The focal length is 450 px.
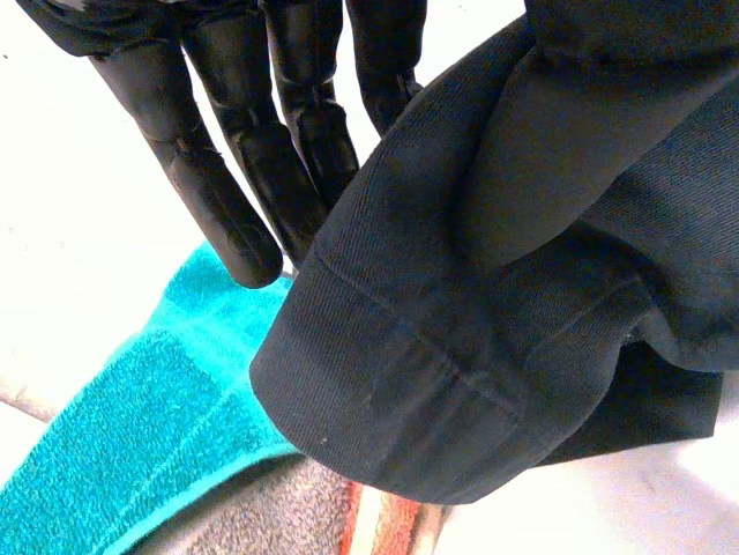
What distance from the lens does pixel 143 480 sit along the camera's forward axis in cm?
23.0

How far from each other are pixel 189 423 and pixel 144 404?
0.035m

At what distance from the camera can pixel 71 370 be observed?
1.887 feet

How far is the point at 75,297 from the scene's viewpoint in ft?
1.816

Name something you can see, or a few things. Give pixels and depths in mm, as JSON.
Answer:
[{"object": "teal towel", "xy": [150, 434], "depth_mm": 247}]

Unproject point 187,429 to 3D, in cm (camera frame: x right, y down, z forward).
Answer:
(-9.9, 8.0, 24.4)

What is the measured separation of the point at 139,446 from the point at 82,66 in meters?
0.450

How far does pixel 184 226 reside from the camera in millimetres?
575

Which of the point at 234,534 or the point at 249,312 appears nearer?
the point at 234,534

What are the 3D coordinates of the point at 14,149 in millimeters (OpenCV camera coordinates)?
(-388, -144, 490)

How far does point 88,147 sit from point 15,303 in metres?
0.205

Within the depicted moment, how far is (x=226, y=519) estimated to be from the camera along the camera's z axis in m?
0.203

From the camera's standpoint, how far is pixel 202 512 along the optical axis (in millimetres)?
204

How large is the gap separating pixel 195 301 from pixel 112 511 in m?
0.184

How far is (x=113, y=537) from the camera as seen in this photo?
0.615 feet

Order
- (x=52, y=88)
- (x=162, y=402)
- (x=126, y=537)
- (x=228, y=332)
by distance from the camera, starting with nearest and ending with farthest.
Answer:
(x=126, y=537)
(x=162, y=402)
(x=228, y=332)
(x=52, y=88)

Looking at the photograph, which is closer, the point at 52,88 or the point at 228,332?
the point at 228,332

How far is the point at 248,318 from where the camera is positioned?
0.333 m
